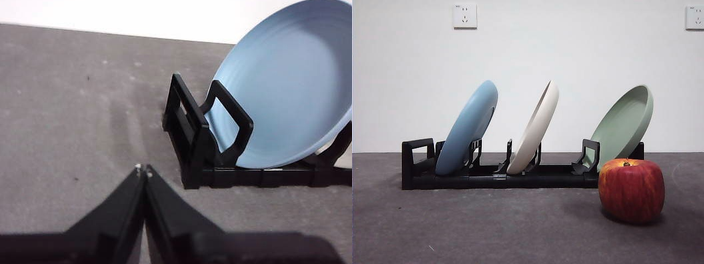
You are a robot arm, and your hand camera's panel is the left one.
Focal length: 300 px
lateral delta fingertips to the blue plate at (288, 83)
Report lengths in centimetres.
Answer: 16.4 centimetres right.
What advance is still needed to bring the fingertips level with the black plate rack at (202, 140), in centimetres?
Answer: 14.4 centimetres.
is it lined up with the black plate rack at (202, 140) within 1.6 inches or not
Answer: No.
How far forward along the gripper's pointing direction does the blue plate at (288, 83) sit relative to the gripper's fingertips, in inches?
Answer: 8.7 inches.
